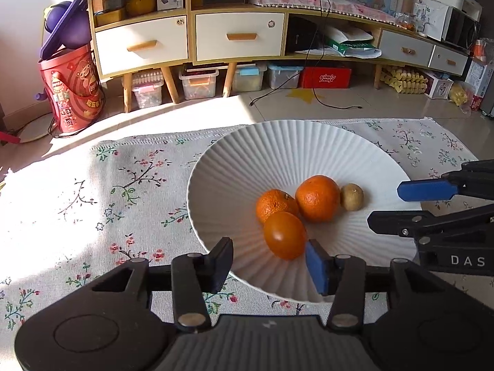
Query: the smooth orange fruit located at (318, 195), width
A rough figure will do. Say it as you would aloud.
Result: thirty-eight millimetres
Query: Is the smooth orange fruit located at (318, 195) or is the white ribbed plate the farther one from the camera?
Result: the white ribbed plate
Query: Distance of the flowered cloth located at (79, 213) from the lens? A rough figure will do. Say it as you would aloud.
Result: two hundred thirteen millimetres
